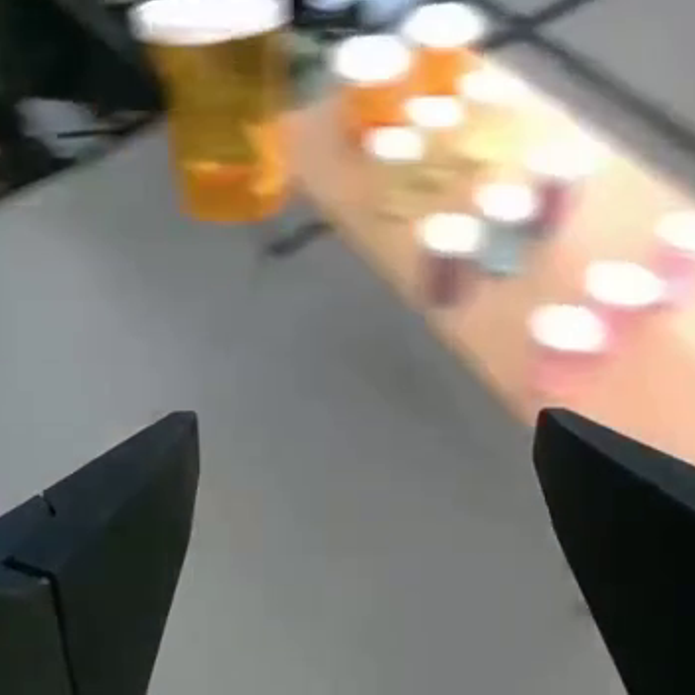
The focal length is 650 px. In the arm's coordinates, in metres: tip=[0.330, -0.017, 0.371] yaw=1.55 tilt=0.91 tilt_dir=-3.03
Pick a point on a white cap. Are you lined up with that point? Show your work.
White cap: pixel (200, 16)
Going straight down, the gripper lands at: (431, 656)
Gap right in the picture ~ -0.047 m
Gap up in the picture ~ 0.132 m
Picture right, in the arm's axes = (cos(yaw), sin(yaw)) = (cos(1.55), sin(1.55)) = (0.021, 1.000)
Picture up, in the arm's axes = (-sin(yaw), cos(yaw)) = (-1.000, 0.021)
Move = gap right * picture right + gap up * picture up = -0.047 * (0.021, 1.000) + 0.132 * (-1.000, 0.021) = (-0.133, -0.044) m
New position = tip + move = (0.330, -0.017) + (-0.133, -0.044) = (0.197, -0.061) m
Length of the move = sqrt((-0.133)**2 + (-0.044)**2) = 0.140 m
Lined up (within 0.02 m)? 0.140 >= 0.02, so no
